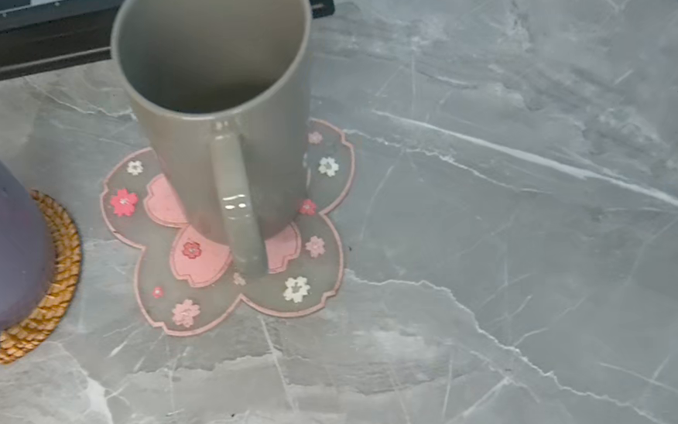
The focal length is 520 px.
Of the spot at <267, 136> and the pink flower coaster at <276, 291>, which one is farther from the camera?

pink flower coaster at <276, 291>

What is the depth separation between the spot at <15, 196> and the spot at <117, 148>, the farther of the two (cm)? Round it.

9

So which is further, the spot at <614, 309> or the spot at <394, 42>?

spot at <394, 42>

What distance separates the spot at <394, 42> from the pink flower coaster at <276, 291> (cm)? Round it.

17

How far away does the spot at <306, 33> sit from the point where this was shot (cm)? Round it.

21

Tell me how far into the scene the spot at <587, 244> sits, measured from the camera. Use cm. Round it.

31

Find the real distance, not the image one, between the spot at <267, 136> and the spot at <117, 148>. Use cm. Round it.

16

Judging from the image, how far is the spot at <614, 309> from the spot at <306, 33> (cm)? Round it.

20

